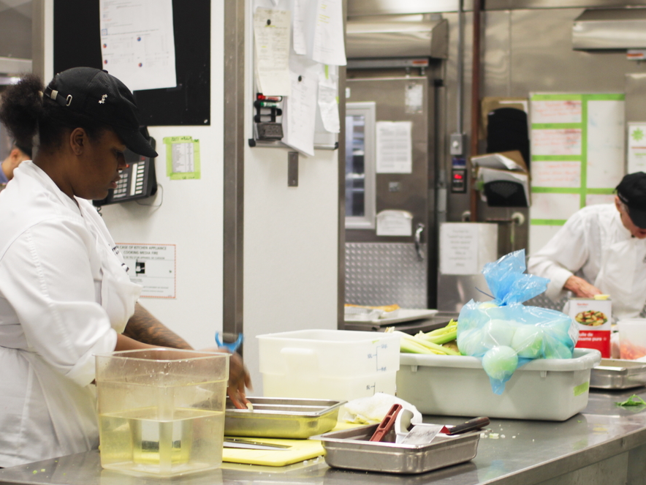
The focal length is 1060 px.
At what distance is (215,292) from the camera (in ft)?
10.9

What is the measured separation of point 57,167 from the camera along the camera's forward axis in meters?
2.26

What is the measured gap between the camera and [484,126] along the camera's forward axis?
7.19 metres

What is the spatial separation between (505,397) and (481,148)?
484 centimetres

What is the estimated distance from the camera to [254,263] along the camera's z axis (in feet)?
11.1

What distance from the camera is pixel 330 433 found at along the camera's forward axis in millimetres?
1981

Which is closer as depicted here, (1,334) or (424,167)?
(1,334)

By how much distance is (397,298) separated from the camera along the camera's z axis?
7.20 m

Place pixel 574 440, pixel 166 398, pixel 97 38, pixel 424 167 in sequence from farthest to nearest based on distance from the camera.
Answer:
pixel 424 167
pixel 97 38
pixel 574 440
pixel 166 398

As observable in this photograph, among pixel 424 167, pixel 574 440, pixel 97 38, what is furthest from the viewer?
pixel 424 167

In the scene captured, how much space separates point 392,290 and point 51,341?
524 cm

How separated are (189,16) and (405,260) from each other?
13.2 feet

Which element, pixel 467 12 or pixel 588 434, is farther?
pixel 467 12

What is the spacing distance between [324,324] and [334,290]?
0.45 ft

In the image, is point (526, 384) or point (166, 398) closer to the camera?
point (166, 398)

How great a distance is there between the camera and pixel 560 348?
8.22 feet

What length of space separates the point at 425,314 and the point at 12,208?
320 centimetres

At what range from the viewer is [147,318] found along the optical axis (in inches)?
99.9

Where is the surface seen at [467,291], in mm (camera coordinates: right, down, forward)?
(945, 320, 6888)

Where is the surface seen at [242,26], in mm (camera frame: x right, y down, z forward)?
(-242, -657, 3291)

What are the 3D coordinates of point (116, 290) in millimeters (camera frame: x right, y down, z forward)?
(-441, 103, 2302)

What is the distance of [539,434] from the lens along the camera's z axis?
2.36 meters

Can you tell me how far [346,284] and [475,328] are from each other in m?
4.76
